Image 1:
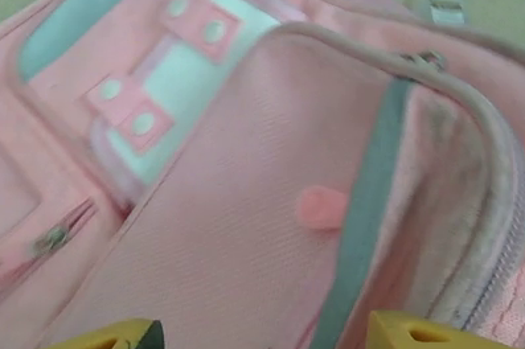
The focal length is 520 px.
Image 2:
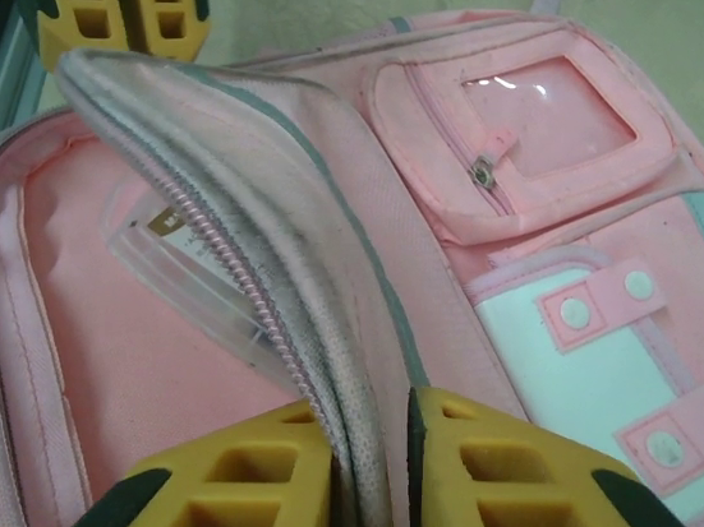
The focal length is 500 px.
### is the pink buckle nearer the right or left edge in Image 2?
Right.

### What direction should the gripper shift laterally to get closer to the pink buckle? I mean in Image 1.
Left.

